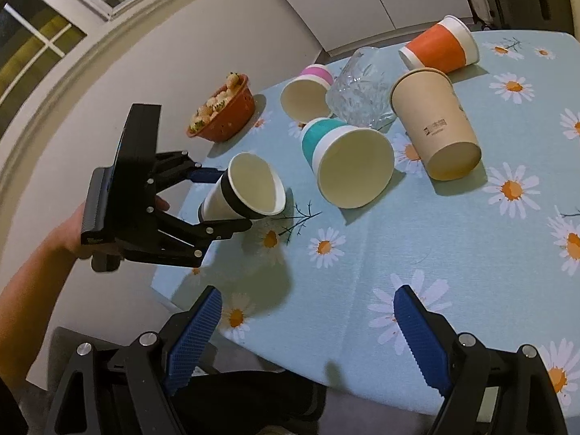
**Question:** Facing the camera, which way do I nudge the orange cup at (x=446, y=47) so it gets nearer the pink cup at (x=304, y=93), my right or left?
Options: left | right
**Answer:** right

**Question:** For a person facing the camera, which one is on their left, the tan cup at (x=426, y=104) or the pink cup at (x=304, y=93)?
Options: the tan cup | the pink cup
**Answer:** the tan cup

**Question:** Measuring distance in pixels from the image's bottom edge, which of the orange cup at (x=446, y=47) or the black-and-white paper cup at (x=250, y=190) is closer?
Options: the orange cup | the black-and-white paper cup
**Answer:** the black-and-white paper cup

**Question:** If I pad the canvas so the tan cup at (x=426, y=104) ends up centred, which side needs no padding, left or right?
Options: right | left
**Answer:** left

